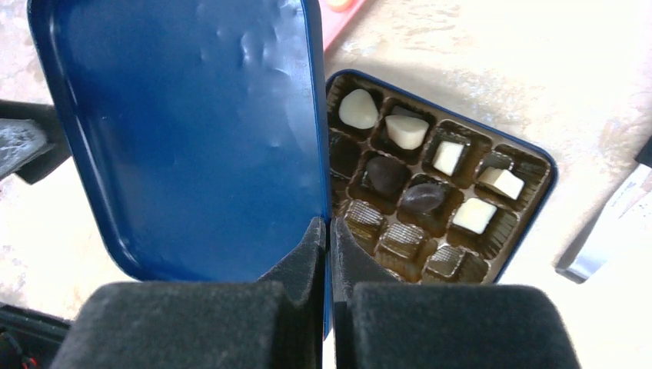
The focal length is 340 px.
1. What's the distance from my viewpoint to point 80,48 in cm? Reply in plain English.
Approximately 18.5 centimetres.
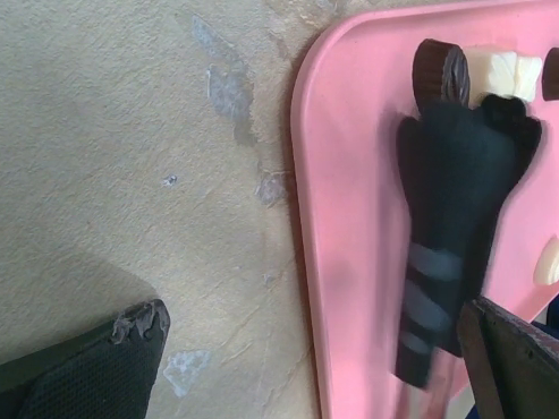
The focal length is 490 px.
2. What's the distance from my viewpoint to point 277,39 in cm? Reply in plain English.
Approximately 15.7 centimetres.
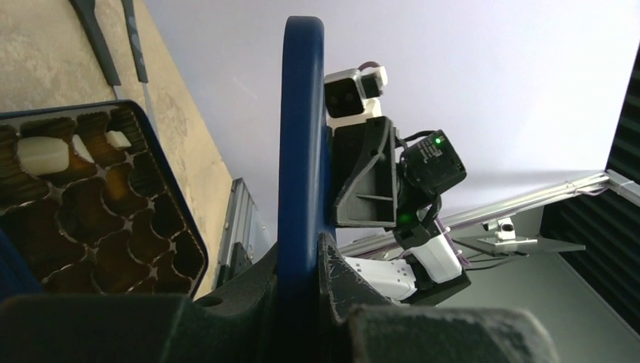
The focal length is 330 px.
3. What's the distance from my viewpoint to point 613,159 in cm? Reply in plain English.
Approximately 217.3 centimetres.
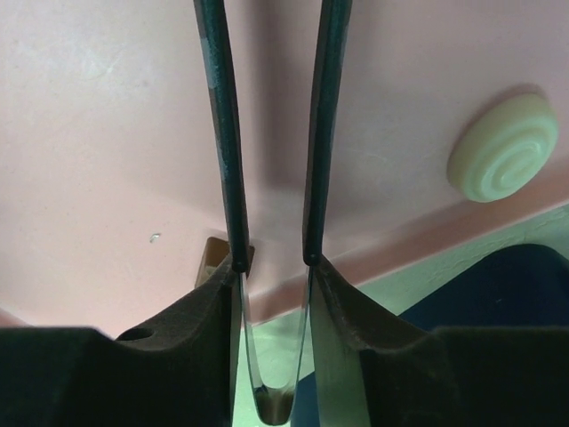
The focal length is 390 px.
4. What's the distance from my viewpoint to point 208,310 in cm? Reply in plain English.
Approximately 8.8 centimetres.
